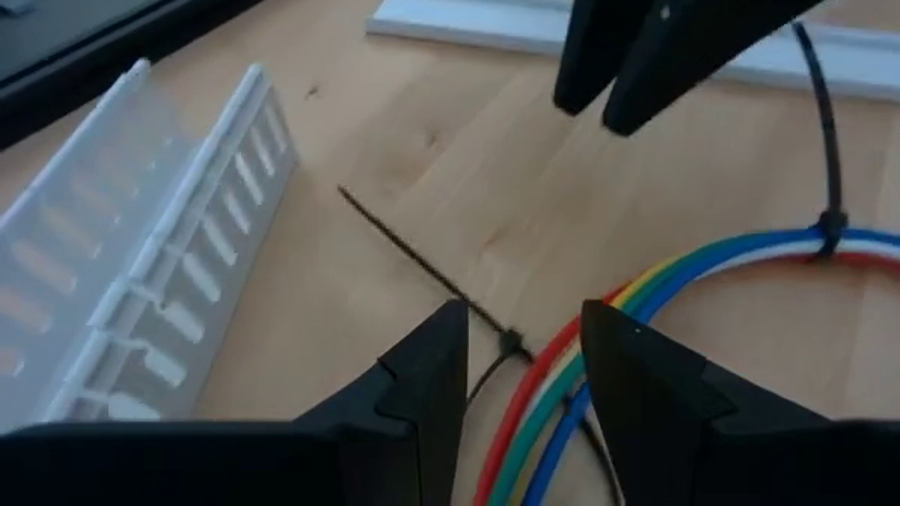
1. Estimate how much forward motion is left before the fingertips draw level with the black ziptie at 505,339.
about 4.5 cm
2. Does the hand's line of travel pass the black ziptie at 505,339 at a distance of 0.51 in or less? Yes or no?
no
